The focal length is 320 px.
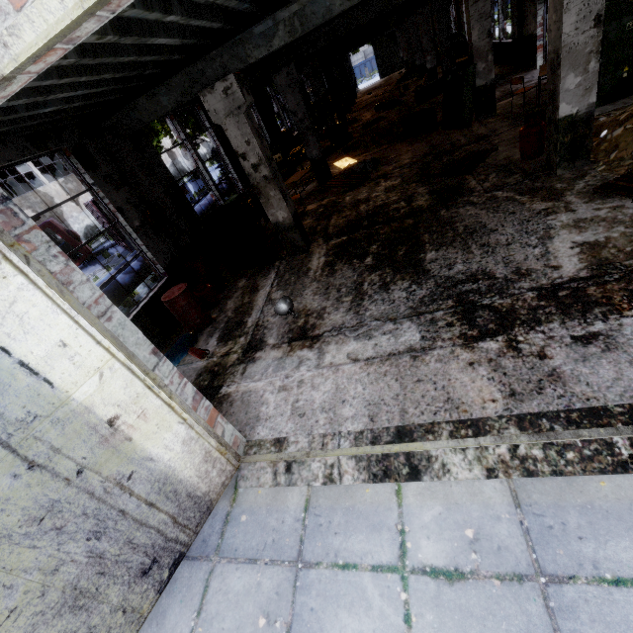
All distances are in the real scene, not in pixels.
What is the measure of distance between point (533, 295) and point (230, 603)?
4957mm

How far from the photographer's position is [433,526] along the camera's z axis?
2.84 metres

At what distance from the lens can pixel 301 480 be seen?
144 inches

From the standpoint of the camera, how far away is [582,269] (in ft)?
14.0

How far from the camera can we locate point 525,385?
3377 mm

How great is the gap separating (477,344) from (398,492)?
2037 mm

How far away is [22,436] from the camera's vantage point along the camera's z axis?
7.62ft

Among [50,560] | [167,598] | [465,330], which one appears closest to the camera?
[50,560]

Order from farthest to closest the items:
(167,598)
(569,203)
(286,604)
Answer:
(569,203) → (167,598) → (286,604)

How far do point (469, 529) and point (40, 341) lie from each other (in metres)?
3.80

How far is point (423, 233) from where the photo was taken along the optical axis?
6.62 meters

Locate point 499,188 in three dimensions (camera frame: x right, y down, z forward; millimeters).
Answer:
(3951, -2759, 6816)

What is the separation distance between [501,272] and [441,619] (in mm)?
4270

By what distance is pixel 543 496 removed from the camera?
2701 millimetres

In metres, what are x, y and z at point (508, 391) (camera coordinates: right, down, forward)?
(2.07, 0.80, 3.40)

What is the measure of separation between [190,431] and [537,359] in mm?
3922

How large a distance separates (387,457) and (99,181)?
25.3ft

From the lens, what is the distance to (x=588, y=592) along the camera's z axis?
221 centimetres

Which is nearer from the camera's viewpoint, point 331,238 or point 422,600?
point 422,600

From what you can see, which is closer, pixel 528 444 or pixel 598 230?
pixel 528 444

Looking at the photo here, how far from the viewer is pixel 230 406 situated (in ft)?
16.2

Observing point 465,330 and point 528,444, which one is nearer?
point 528,444

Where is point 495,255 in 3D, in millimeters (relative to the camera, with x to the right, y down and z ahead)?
(2926, -997, 5188)
